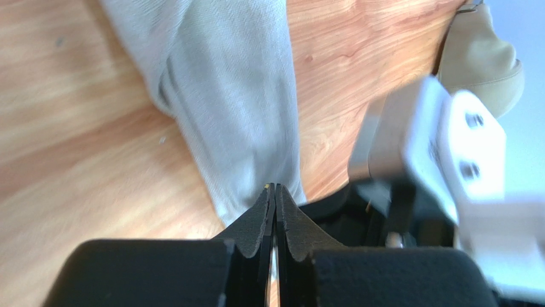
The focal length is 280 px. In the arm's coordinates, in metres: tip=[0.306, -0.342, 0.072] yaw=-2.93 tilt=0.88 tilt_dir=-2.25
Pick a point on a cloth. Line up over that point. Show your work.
Cloth: pixel (479, 64)
Going straight down, the gripper lands at: (220, 162)
Error right in the image ~ 0.389 m
Error up in the image ~ 0.057 m
Image right, in the arm's axes = (cos(yaw), sin(yaw)) = (cos(-2.93), sin(-2.93)) = (-0.978, -0.210)
Image up, in the arm's axes = (-sin(yaw), cos(yaw)) = (0.210, -0.978)
Move = error right * image right + error up * image up = 0.389 * (-0.978, -0.210) + 0.057 * (0.210, -0.978) = (-0.368, -0.137) m
Goal = tip + move = (0.306, -0.342) + (-0.368, -0.137) = (-0.062, -0.479) m
Distance to move = sqrt((-0.368)**2 + (-0.137)**2) = 0.393 m
Already lined up (within 0.02 m)? 0.393 >= 0.02, so no
